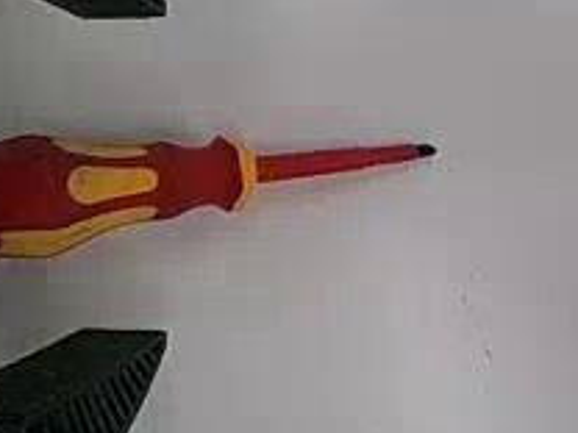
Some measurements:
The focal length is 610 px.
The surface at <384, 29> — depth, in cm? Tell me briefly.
Depth: 26.8 cm.

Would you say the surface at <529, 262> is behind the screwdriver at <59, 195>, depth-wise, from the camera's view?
yep

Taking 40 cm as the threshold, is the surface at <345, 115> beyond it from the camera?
nope

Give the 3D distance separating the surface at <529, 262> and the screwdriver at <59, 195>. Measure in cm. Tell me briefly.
Straight line: 23.4 cm.

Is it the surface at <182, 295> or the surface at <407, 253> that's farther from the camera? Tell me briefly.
The surface at <407, 253>, I'd say.

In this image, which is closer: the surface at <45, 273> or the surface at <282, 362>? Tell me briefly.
Going with the surface at <45, 273>.

